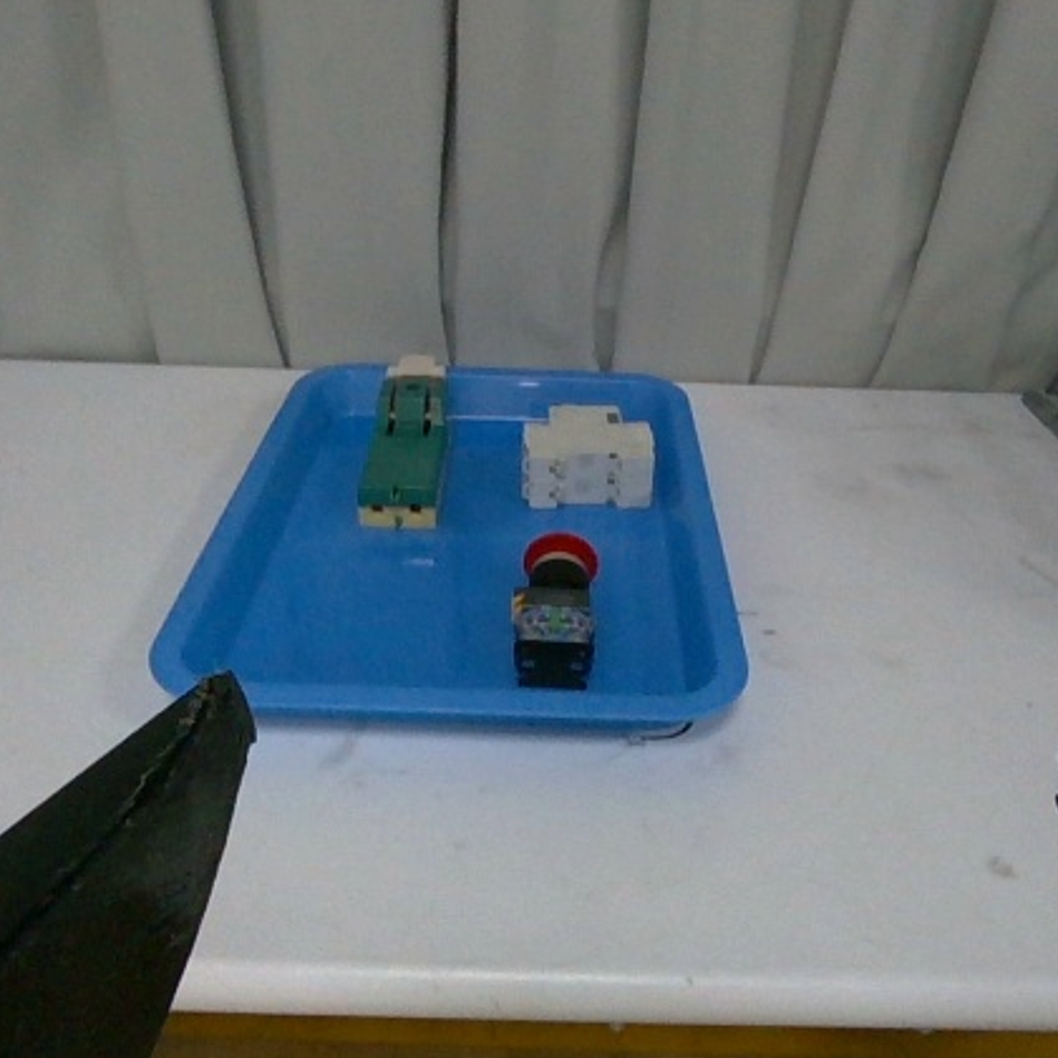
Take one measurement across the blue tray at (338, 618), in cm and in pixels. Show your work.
True size ~ 26.2 cm
Opposite edges: (213, 534), (721, 558)
Apparent size = sqrt((721 - 213)**2 + (558 - 534)**2) = 509 px
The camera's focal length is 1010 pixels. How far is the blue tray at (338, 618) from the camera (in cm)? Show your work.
Depth = focal length * true size / apparent size = 1010 * 26.2 / 509 = 52.0 cm
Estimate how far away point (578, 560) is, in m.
0.501
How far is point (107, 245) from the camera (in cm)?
69.1
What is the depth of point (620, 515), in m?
0.598
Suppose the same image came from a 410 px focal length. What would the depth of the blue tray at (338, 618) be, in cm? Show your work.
Depth = focal length * true size / apparent size = 410 * 26.2 / 509 = 21.1 cm
